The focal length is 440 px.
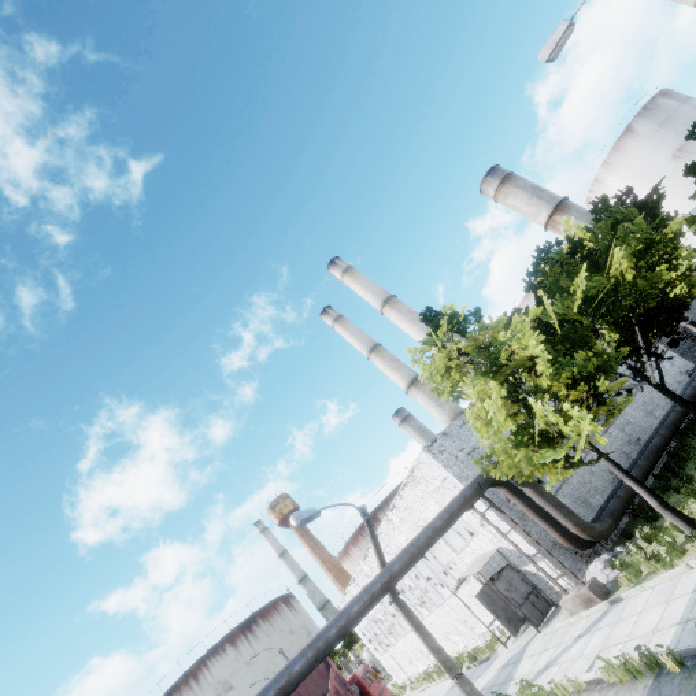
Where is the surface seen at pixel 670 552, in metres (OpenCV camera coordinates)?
(9.31, 5.96, 12.54)

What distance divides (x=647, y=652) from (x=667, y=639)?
1.90 feet

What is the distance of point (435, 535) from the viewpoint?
1440 centimetres

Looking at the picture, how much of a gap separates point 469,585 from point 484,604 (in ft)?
7.25

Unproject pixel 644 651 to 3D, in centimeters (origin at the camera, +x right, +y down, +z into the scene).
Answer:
(664, 682, 951)

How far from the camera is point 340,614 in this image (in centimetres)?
1217

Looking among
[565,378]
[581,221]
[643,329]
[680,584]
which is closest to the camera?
[680,584]

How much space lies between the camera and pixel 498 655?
1864 centimetres

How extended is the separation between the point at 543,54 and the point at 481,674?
22.6 meters

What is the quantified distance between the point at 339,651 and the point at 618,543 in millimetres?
62121

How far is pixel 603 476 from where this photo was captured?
20092mm

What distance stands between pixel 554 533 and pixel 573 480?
13.3 ft

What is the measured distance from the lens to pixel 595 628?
1262 cm

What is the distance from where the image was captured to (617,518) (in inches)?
633

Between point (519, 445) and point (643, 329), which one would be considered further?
point (643, 329)

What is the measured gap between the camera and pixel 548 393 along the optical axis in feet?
46.5

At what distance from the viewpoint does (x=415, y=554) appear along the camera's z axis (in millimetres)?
13814

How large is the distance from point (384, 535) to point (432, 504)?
622 cm

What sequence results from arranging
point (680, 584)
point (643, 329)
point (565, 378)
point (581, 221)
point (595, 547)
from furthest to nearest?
point (581, 221), point (595, 547), point (643, 329), point (565, 378), point (680, 584)

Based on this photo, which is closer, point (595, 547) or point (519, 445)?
point (519, 445)

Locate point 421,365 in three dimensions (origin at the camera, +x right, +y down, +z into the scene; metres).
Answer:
(2.53, 0.67, 15.25)

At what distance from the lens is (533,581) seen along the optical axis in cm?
1769

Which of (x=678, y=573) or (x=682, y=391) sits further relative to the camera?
(x=682, y=391)
